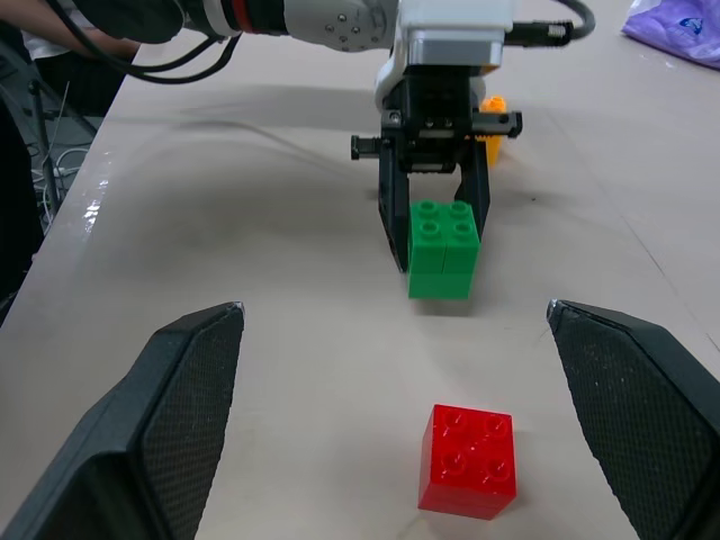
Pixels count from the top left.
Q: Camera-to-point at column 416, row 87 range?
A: about 24.2 cm
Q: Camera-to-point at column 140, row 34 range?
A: about 28.5 cm
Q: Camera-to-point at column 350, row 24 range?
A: about 27.3 cm
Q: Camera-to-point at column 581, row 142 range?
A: about 35.7 cm
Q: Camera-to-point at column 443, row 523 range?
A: about 17.2 cm
